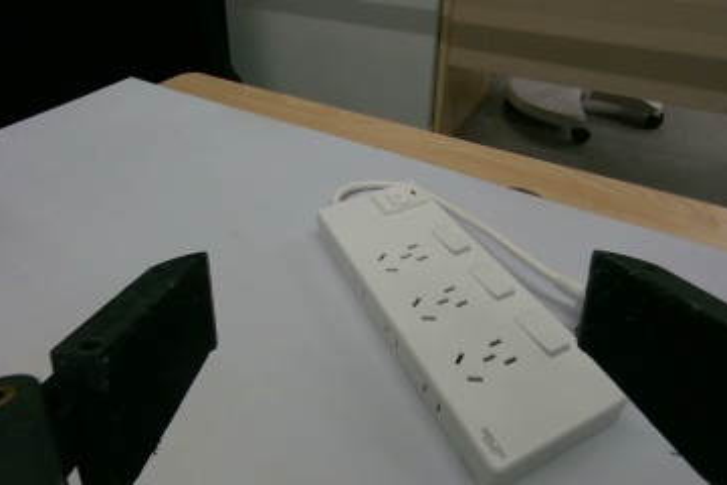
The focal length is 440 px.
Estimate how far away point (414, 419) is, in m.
0.23
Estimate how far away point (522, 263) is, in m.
0.32
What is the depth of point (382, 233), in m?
0.31
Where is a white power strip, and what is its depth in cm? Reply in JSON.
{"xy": [517, 393], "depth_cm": 21.7}
